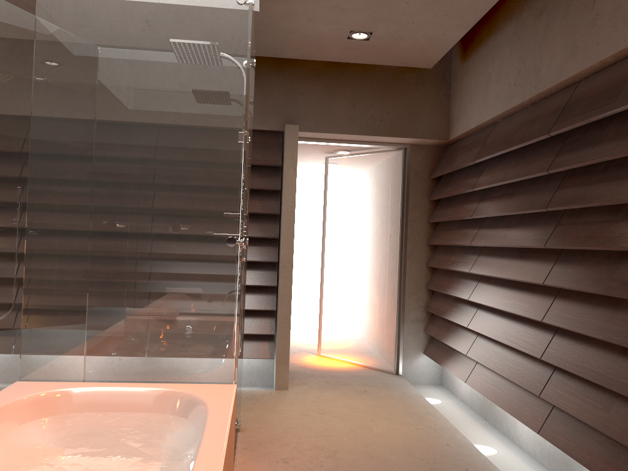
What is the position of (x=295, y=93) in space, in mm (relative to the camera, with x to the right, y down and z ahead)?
(-150, -1138, 4359)

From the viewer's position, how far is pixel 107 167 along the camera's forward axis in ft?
7.55

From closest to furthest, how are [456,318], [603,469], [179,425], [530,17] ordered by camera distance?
[179,425]
[603,469]
[530,17]
[456,318]

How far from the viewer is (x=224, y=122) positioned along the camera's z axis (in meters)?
2.35

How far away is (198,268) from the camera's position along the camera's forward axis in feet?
7.66

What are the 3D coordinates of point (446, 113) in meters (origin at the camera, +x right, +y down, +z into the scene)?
(1.09, -1.00, 4.48)

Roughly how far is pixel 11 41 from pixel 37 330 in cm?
140

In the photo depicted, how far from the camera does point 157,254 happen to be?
232 cm

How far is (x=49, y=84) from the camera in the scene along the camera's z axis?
7.48 ft

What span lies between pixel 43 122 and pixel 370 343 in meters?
3.43

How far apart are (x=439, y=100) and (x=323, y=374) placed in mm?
2488

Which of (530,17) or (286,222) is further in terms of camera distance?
(286,222)

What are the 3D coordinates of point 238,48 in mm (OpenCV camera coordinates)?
(-328, -812, 2358)

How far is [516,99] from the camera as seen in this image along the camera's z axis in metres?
3.30

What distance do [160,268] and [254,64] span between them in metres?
1.36

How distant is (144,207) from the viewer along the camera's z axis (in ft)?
7.59

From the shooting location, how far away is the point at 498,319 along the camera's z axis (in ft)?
11.1

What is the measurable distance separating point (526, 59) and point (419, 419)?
232 cm

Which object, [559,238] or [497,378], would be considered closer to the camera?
[559,238]

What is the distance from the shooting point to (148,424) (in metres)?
2.03

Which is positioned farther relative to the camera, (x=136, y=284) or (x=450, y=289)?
(x=450, y=289)

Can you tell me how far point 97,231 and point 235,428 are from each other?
1.06 m

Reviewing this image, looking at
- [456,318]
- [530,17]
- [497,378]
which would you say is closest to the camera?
[530,17]
